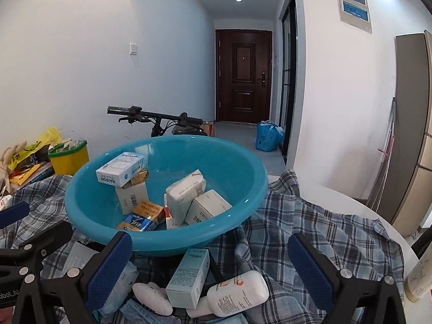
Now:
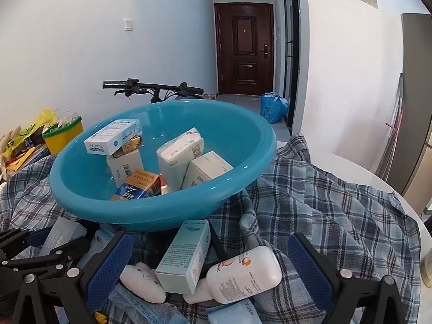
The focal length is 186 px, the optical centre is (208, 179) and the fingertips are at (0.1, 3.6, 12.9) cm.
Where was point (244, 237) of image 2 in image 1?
[238, 263]
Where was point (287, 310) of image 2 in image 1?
[274, 322]
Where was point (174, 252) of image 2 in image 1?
[180, 274]
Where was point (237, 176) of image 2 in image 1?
[234, 214]
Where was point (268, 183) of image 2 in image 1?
[260, 217]
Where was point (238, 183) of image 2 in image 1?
[235, 221]
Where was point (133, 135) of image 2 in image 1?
[140, 169]
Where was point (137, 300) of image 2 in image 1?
[148, 312]
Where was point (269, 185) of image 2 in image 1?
[260, 218]
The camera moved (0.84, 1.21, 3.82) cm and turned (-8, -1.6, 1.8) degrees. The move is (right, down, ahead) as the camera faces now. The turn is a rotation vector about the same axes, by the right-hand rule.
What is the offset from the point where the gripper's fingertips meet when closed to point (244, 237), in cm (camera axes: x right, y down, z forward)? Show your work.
Match in image 1: (238, 263)
Lens distortion: small
With the camera's turn undone = (238, 263) rotated by (8, 1.6, -1.8) degrees = (244, 233)
Disparity in y = 233 - 237 = -4 px, too small to triangulate
Depth by eye ~ 19.6 cm
Right of the camera ~ 4.0 cm
Down from the camera ~ 6.3 cm
From the fingertips = (right, down, depth) - fingertips = (4.0, 6.3, 19.6) - (0.1, 3.6, 12.9) = (3.9, 2.7, 6.7) cm
Would closing now pinch that exact spot? no
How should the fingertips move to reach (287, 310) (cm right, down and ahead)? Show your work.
Match in image 1: (274, 322)
Lens distortion: too large to triangulate
Depth by eye ~ 11.9 cm
Right of the camera ~ 6.8 cm
Down from the camera ~ 11.3 cm
From the fingertips = (right, down, depth) - fingertips = (6.8, 11.3, 11.9) - (0.1, 3.6, 12.9) = (6.7, 7.7, -1.0) cm
Would closing now pinch that exact spot? no
